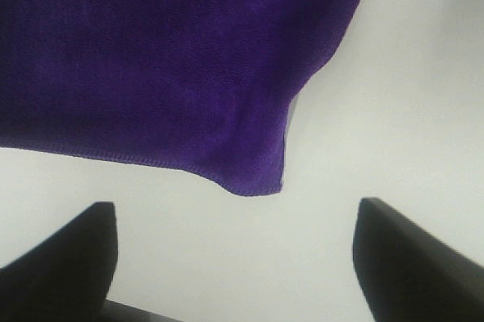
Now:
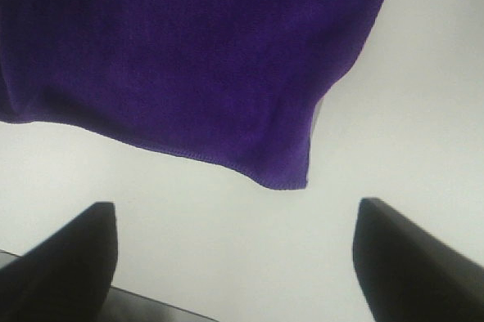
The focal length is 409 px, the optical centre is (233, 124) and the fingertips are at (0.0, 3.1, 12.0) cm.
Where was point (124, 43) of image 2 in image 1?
[59, 29]
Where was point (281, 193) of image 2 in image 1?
[253, 199]
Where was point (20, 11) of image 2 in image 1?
out of view
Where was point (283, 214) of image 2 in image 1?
[257, 220]
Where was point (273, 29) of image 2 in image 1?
[238, 10]
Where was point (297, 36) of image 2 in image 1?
[266, 19]
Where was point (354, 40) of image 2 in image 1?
[334, 24]
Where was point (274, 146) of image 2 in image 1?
[242, 148]
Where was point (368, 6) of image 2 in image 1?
out of view
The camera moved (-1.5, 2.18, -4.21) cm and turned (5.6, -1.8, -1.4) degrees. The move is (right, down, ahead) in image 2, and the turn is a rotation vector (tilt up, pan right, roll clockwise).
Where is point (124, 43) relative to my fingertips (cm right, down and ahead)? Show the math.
Same point in image 1: (59, 29)
Lens distortion: small
Corrected for the turn = (59, 29) rotated by (-5.6, 1.8, 1.4) degrees = (79, 67)
Shift in x = 79 - 124 = -45 px
Pixels from centre = 79 - 233 = -154 px
Depth = (focal length × move right - pixels from centre × move ahead) / shift = (409 × (-1.5) - (-154) × (-4.21)) / (-45) = (-613.5 - 648.34) / (-45) = -1261.84 / (-45) = 28.0 cm
Right of the camera = (x - centre x) × depth / focal length = (124 - 233) × 28.0 / 409 = -7.5 cm
Down from the camera = (y - centre y) × depth / focal length = (43 - 124) × 28.0 / 409 = -5.5 cm
Offset = (right, down, depth) - fingertips = (-7.5, -5.5, 28.0) - (0.0, 3.1, 12.0) = (-7.5, -8.6, 16.0) cm
Would closing now pinch that exact spot? no
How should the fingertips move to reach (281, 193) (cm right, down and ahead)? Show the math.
Same point in image 1: (253, 199)
Lens distortion: small
Corrected for the turn = (253, 199) rotated by (-5.6, 1.8, 1.4) degrees = (264, 242)
Shift in y = 242 - 193 = 49 px
Pixels from centre = 242 - 124 = 118 px
Depth = (focal length × move down - pixels from centre × move ahead) / shift = (409 × 2.18 - 118 × (-4.21)) / 49 = (891.62 - (-496.78)) / 49 = 1388.4 / 49 = 28.3 cm
Right of the camera = (x - centre x) × depth / focal length = (281 - 233) × 28.3 / 409 = 3.3 cm
Down from the camera = (y - centre y) × depth / focal length = (193 - 124) × 28.3 / 409 = 4.8 cm
Offset = (right, down, depth) - fingertips = (3.3, 4.8, 28.3) - (0.0, 3.1, 12.0) = (3.3, 1.7, 16.3) cm
Would closing now pinch that exact spot? no
